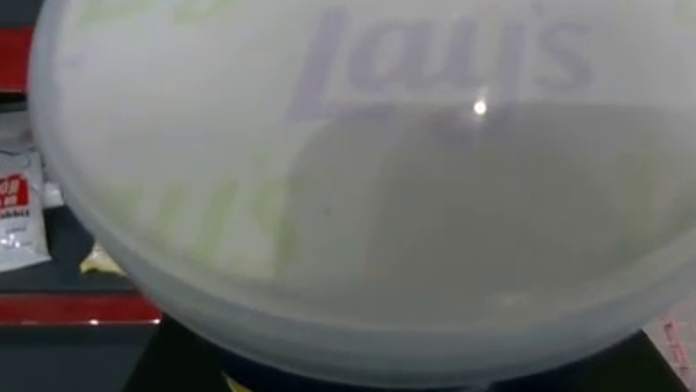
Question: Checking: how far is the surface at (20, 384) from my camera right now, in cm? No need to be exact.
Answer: 100 centimeters

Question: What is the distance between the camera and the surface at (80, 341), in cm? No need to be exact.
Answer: 104 centimeters

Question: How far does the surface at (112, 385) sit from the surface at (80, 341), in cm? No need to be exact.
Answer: 10 centimeters

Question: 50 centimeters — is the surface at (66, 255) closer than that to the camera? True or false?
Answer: false

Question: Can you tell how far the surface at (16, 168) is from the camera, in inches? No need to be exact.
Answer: 28 inches

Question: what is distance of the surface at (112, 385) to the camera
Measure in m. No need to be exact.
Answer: 1.01 meters

